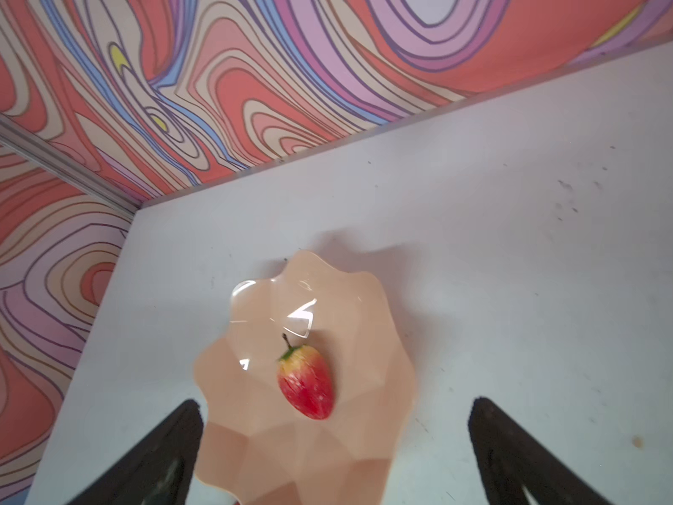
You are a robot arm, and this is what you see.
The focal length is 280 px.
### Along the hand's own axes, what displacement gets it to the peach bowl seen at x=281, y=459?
Left by 5.0 cm / down by 22.6 cm / forward by 11.3 cm

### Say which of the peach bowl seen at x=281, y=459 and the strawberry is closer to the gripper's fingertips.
The strawberry

